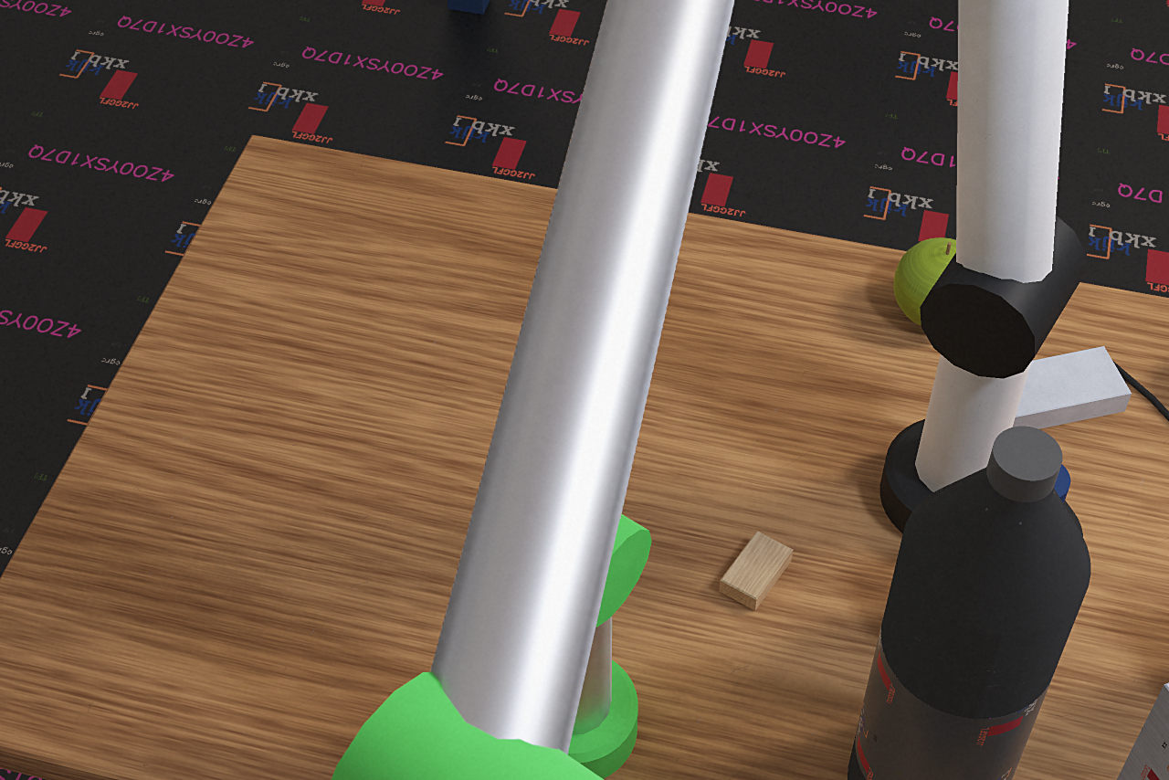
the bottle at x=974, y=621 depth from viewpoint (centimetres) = 78.2
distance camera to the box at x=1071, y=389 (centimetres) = 114.8
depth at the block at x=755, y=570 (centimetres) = 106.6
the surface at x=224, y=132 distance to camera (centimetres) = 253.9
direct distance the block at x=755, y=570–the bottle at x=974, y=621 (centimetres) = 29.2
